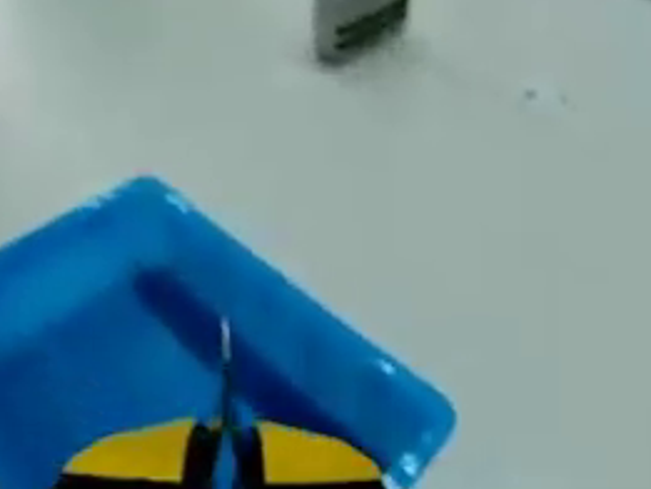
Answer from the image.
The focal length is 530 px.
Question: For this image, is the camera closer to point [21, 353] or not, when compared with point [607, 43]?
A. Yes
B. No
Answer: A

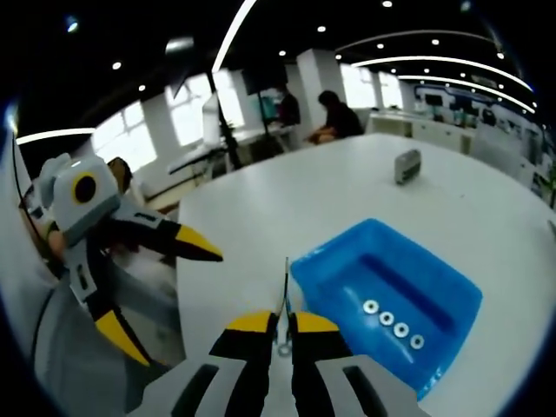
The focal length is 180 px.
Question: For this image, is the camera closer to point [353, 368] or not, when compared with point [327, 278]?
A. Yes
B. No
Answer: A

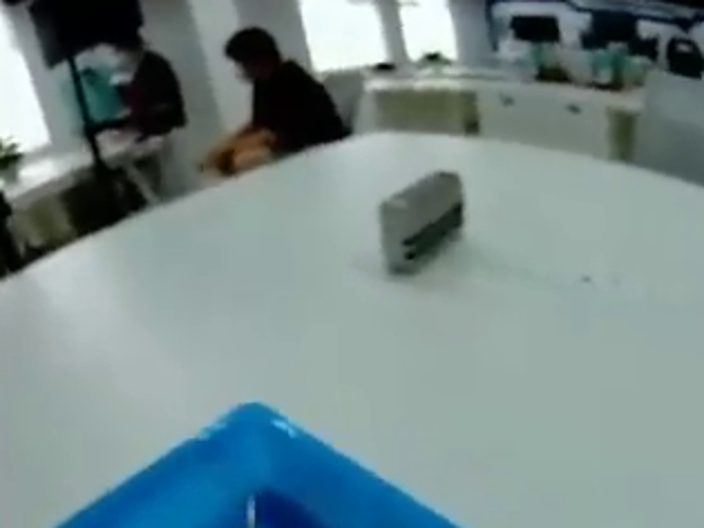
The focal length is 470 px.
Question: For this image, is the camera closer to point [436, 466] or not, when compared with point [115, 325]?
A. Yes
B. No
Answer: A

